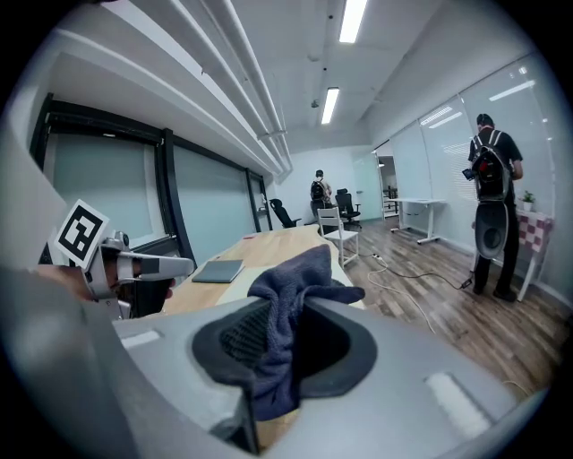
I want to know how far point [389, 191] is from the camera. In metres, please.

3.56 meters.

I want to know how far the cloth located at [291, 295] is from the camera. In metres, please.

0.09 meters.

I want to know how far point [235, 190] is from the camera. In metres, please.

1.99 meters.

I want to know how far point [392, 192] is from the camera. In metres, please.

3.59 meters.

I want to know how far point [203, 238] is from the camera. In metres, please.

1.21 meters.

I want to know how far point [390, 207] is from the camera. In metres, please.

3.82 meters.

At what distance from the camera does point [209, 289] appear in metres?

0.46 meters.

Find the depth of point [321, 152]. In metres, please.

3.82 meters.

